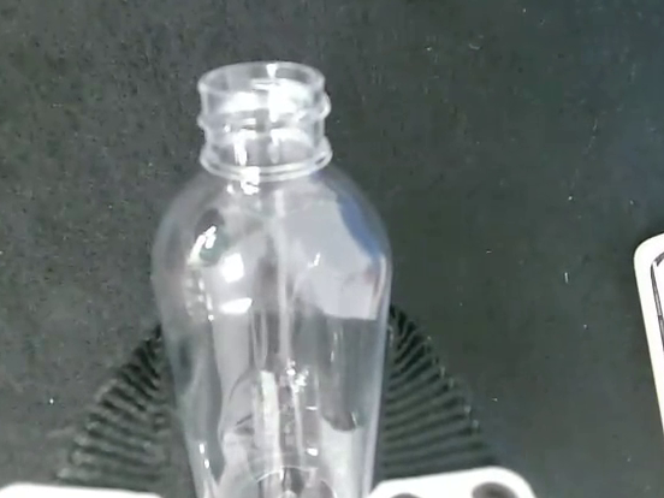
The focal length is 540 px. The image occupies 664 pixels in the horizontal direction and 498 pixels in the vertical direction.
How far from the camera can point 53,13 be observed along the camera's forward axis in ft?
0.520

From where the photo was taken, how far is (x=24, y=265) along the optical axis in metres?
0.168

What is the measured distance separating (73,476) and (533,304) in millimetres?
160

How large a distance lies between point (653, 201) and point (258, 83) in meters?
0.143

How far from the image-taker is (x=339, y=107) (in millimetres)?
176

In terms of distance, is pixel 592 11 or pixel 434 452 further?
pixel 592 11

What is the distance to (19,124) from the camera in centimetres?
16.1

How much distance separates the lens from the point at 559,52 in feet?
0.606

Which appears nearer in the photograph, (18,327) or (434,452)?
(434,452)

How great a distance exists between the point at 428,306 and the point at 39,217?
0.131 meters

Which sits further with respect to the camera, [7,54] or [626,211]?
[626,211]

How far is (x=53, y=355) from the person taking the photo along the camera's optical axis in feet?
0.571

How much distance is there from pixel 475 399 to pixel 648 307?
7.0cm

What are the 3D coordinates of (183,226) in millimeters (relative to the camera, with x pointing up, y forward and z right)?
(7, 158, -44)

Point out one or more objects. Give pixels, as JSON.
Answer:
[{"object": "held bottle", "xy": [272, 307]}]

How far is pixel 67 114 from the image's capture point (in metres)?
0.163

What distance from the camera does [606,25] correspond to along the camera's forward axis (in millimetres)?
186

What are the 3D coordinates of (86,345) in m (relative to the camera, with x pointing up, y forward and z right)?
(-0.032, 0.175, -0.080)
